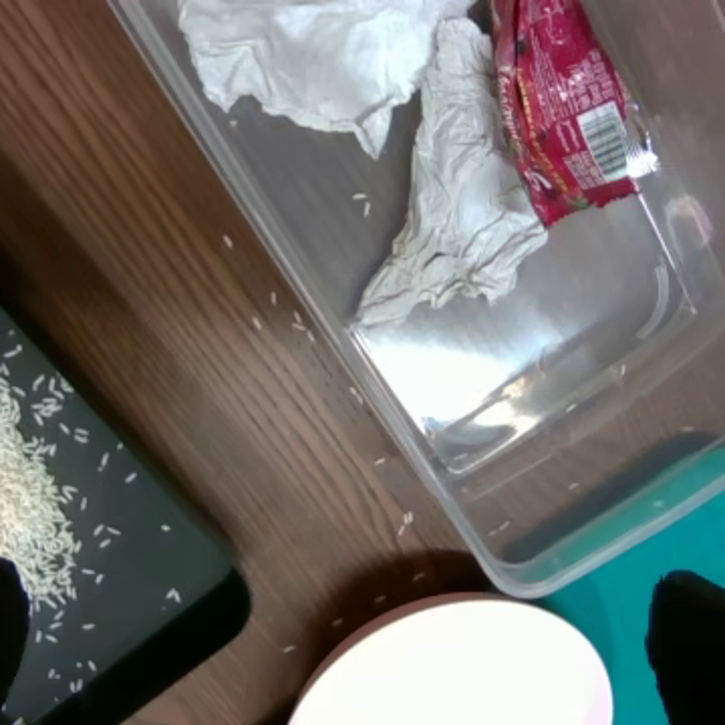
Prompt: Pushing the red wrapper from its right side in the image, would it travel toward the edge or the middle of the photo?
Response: the middle

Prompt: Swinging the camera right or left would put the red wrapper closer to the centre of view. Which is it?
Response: right

